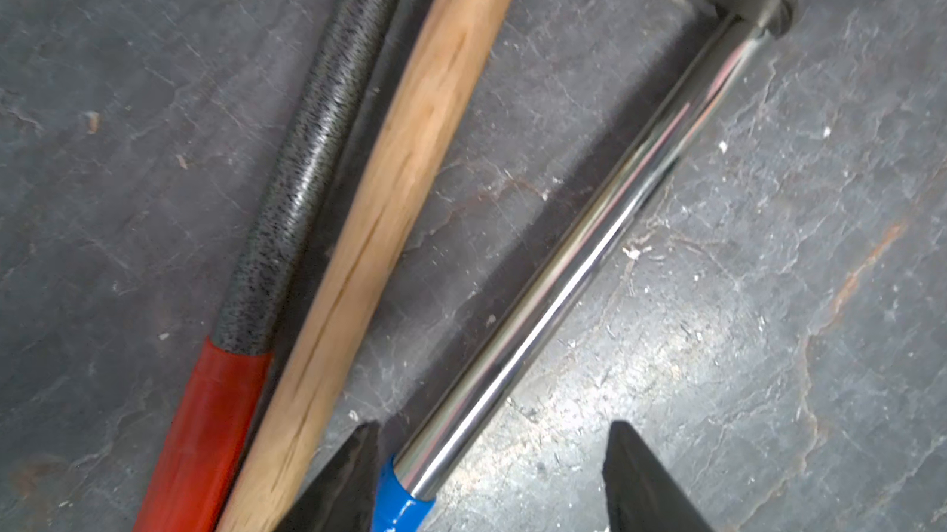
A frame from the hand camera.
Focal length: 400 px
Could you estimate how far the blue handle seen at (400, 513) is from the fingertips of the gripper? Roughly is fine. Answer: 0.09 m.
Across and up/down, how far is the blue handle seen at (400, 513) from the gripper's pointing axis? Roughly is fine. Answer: Left by 0.03 m; down by 0.07 m.
